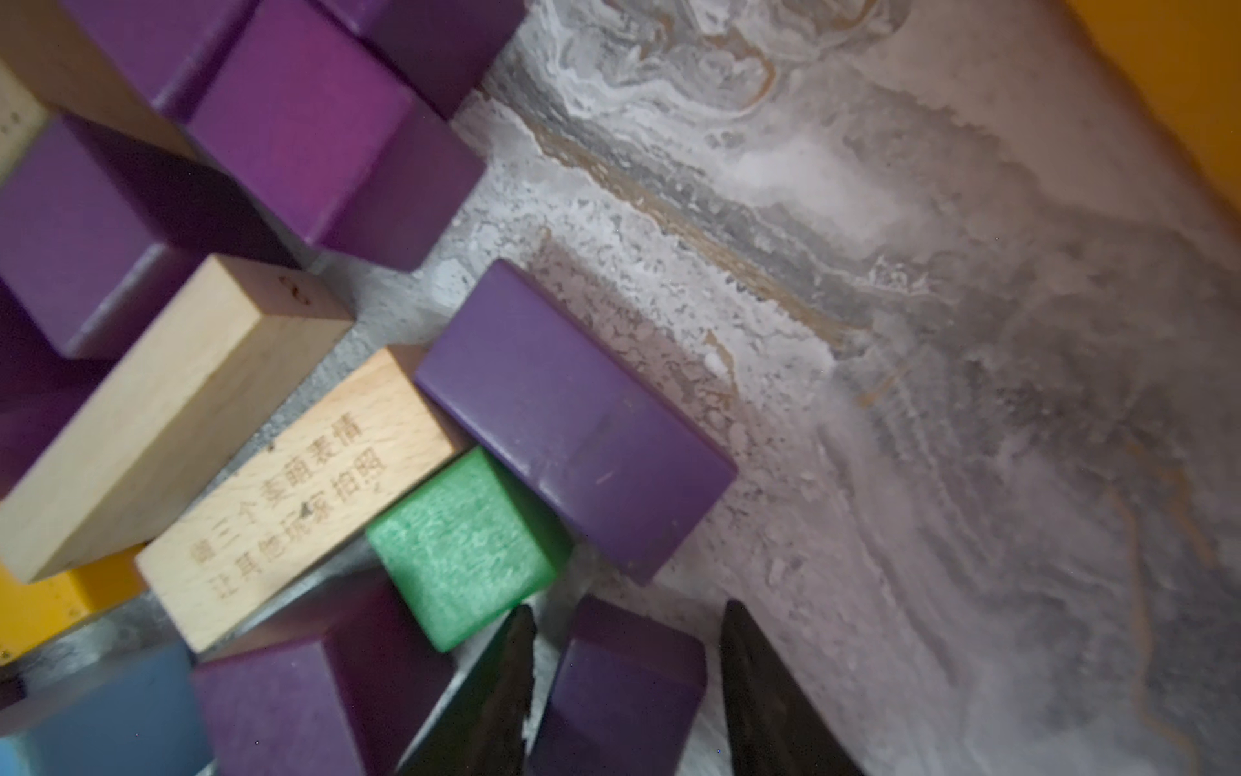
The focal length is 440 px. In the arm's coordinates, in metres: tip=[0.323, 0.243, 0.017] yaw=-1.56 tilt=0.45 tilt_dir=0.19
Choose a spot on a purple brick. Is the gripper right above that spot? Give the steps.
Purple brick: at (620, 691)
Going straight down, the gripper lands at: (623, 629)
Gap right in the picture ≈ 0.001 m
Gap up in the picture ≈ -0.003 m
Picture right, in the arm's axes = (cos(yaw), sin(yaw)) = (cos(-1.56), sin(-1.56)) = (0.011, -1.000)
Picture up, in the arm's axes = (-sin(yaw), cos(yaw)) = (1.000, 0.011)
Move = gap right · picture right + gap up · picture up = 0.001 · (0.011, -1.000) + (-0.003) · (1.000, 0.011) = (-0.003, -0.001) m
New position = tip + move = (0.323, 0.243) + (-0.003, -0.001) = (0.320, 0.242) m
Length of the move = √((-0.003)² + (-0.001)²) = 0.003 m
Lined up (within 0.02 m)? 0.003 < 0.02, so yes
